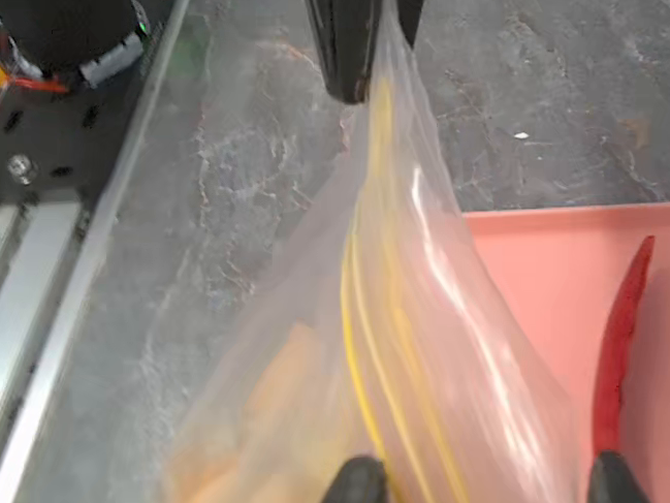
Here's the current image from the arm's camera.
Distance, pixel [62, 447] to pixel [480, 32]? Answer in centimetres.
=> 27.5 cm.
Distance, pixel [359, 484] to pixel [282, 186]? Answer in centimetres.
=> 27.1 cm.
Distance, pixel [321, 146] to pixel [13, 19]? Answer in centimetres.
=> 16.4 cm.
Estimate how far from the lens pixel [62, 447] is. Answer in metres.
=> 0.309 m.
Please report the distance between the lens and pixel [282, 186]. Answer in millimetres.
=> 358 mm.
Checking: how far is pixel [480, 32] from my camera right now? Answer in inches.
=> 15.5 in.
